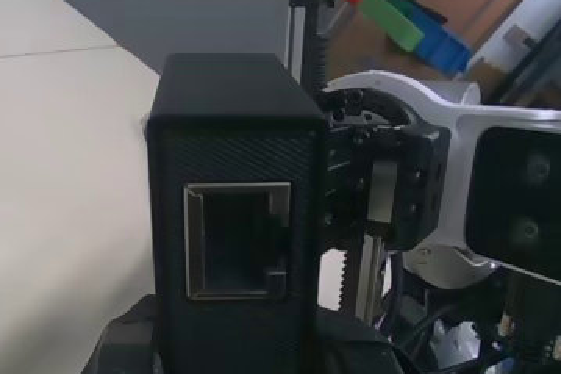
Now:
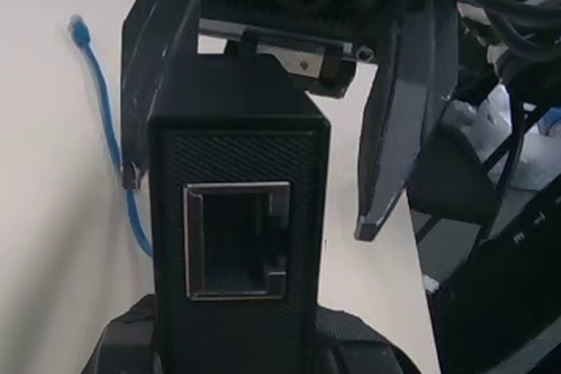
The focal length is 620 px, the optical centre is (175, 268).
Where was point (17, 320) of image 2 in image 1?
[26, 350]
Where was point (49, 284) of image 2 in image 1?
[62, 329]
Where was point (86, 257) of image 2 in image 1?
[101, 319]
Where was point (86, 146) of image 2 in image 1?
[127, 223]
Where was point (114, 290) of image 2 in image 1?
hidden
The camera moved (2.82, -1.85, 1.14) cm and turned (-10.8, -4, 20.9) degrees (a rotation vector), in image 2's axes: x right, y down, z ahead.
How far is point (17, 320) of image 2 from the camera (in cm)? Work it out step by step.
Match in image 1: (26, 350)
Lens distortion: small
Without the rotation = (26, 350) rotated by (10.8, 4, -20.9) degrees = (89, 274)
Disparity in x = 89 − 17 = 72 px
Pixels from centre = 89 − 175 = -86 px
Depth = (focal length × move right − pixels from centre × move ahead) ÷ disparity = (620 × 2.82 − (-86) × 1.14) ÷ 72 = (1748.4 − (-98.04)) ÷ 72 = 1846.44 ÷ 72 = 25.6 cm
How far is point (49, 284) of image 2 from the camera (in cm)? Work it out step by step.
Match in image 1: (62, 329)
Lens distortion: small
Without the rotation = (62, 329) rotated by (10.8, 4, -20.9) degrees = (114, 242)
Disparity in x = 114 − 49 = 65 px
Pixels from centre = 114 − 175 = -61 px
Depth = (focal length × move right − pixels from centre × move ahead) ÷ disparity = (620 × 2.82 − (-61) × 1.14) ÷ 65 = (1748.4 − (-69.54)) ÷ 65 = 1817.94 ÷ 65 = 28.0 cm
